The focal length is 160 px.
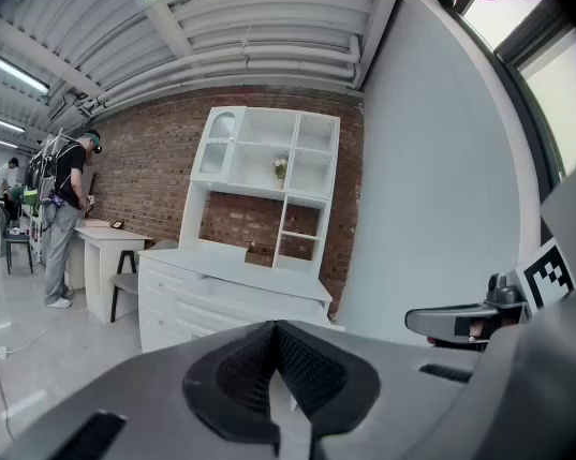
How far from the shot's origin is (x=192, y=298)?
1.392 feet

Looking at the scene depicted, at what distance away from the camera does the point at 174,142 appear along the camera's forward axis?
4.525 feet

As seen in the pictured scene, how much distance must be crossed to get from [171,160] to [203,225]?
82.3 centimetres

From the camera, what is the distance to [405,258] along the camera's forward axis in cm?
65.7

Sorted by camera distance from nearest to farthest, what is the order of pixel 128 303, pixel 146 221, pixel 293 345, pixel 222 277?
pixel 293 345, pixel 222 277, pixel 128 303, pixel 146 221

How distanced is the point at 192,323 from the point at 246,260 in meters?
0.649

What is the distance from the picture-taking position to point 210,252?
3.793 ft

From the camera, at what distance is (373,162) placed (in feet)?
3.791

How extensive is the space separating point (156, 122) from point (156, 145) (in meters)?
0.361

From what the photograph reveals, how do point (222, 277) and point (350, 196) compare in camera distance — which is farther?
point (350, 196)

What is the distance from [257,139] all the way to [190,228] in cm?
92.2

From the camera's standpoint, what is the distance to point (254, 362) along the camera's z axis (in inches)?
2.84

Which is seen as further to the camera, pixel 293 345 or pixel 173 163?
pixel 173 163

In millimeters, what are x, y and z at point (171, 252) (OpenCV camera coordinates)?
(-725, 133, 853)

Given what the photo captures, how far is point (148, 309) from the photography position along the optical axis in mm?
635

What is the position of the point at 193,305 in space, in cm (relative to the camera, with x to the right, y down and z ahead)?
(-29.2, 23.4, 42.3)

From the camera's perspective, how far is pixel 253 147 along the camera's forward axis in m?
1.096
